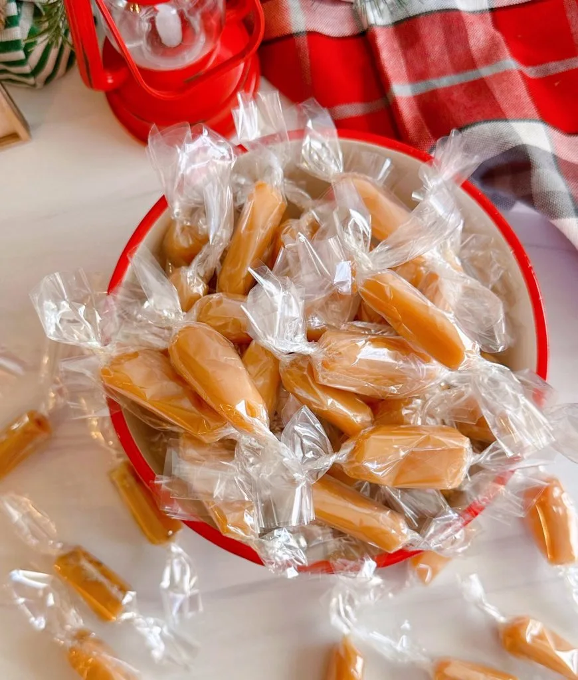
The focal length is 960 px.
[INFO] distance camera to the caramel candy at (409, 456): 313 millimetres
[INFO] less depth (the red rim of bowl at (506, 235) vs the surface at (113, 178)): The red rim of bowl at (506, 235)
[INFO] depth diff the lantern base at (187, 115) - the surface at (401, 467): 72 millimetres
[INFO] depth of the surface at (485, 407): 326 millimetres
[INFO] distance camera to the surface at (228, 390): 303 millimetres
